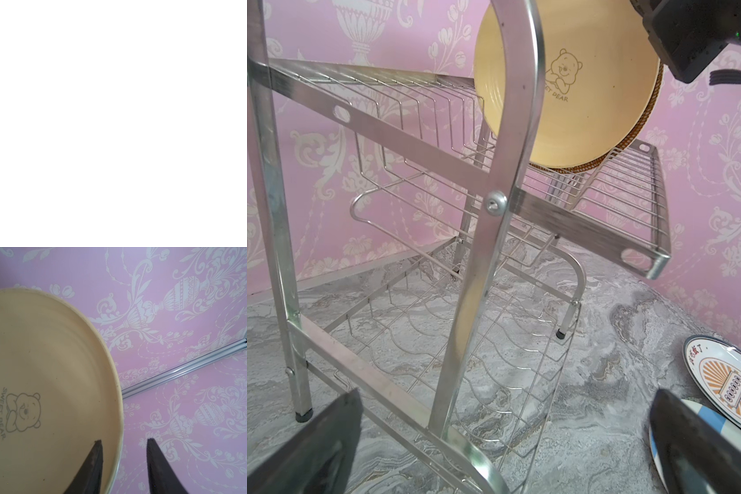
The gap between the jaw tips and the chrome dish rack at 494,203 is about 70 mm.
